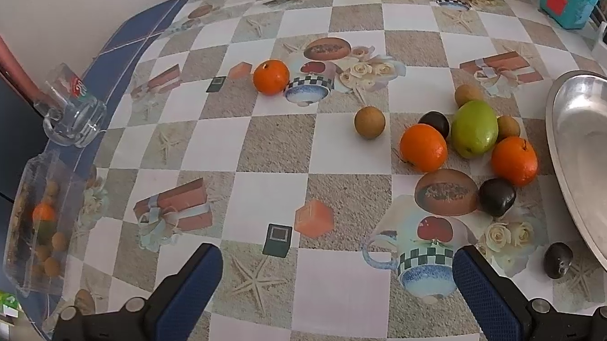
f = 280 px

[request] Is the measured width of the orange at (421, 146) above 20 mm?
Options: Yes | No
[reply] Yes
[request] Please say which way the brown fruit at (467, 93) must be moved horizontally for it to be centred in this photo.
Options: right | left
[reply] left
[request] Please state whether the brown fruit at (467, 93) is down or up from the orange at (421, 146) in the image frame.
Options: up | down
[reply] up
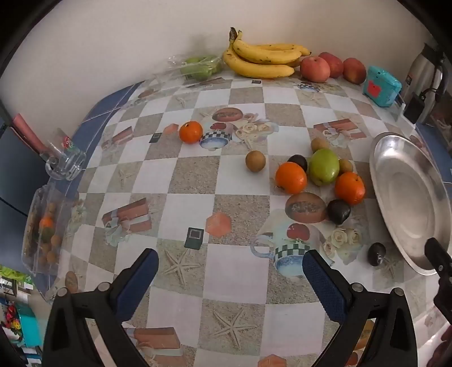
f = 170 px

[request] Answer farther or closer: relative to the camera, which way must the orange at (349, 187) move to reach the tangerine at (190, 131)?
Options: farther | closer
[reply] farther
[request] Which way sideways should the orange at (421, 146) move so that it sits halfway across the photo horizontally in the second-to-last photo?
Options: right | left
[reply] left
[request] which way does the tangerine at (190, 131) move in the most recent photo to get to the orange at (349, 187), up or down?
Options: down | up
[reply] down
